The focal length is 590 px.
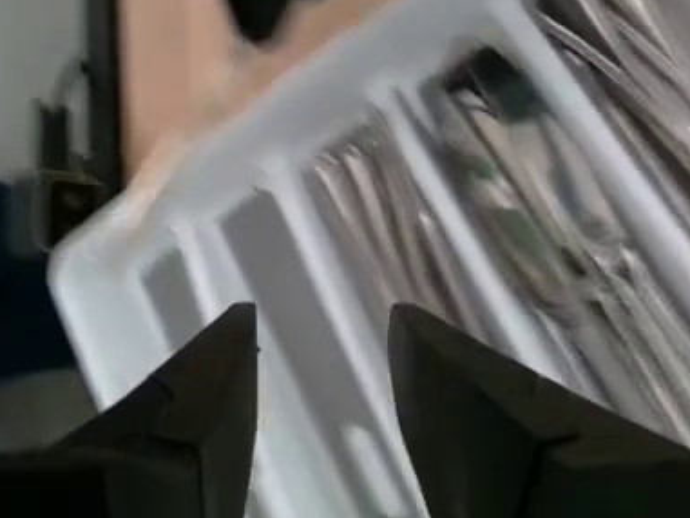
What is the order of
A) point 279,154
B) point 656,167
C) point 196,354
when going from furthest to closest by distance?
point 279,154 → point 656,167 → point 196,354

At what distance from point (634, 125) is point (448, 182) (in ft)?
0.225

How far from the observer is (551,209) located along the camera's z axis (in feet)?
0.786

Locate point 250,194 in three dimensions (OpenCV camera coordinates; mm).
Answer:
(-48, -33, 294)

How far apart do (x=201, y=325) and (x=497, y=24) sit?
20.0 centimetres

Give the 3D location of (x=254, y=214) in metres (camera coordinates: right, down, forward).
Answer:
(-0.047, -0.023, 0.294)

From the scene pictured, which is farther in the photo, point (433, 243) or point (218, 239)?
point (218, 239)

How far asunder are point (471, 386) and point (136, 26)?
32.7 centimetres

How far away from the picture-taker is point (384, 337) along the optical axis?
25.9 centimetres

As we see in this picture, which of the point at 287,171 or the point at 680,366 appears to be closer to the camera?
the point at 680,366

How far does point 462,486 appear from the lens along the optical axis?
7.9 cm

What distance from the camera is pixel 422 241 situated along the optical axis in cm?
25.4

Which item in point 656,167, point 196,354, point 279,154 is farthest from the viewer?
point 279,154

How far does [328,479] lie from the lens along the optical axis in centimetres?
27.8

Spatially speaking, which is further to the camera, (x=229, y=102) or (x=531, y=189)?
(x=229, y=102)

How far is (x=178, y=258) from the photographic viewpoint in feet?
1.014

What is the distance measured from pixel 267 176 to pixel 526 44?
0.410ft

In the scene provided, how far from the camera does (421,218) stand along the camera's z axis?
254mm

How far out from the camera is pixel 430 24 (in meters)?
0.240

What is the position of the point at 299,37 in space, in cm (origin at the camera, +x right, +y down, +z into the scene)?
(-2.3, -11.2, 29.1)

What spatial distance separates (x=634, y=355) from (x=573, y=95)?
9.8cm

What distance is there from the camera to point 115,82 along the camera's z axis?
1.087ft

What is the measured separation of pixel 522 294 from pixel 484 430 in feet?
0.566
